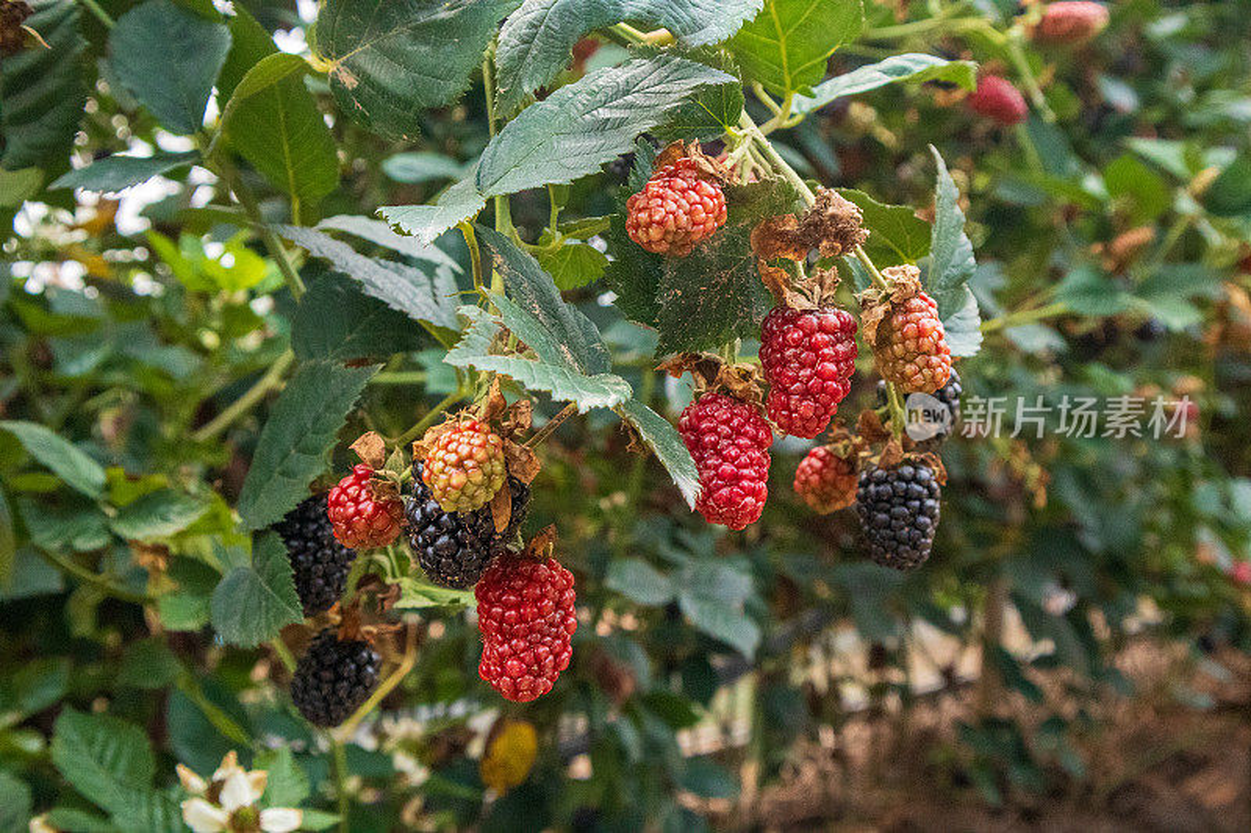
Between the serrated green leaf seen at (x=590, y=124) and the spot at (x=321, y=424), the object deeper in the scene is the spot at (x=321, y=424).
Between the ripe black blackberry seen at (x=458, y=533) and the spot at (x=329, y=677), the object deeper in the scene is the spot at (x=329, y=677).
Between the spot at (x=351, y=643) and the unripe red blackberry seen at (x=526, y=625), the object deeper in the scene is the spot at (x=351, y=643).
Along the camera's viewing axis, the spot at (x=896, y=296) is 24.6 centimeters out.
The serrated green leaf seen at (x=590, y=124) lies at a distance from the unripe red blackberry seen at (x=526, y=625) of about 10.5 centimeters.
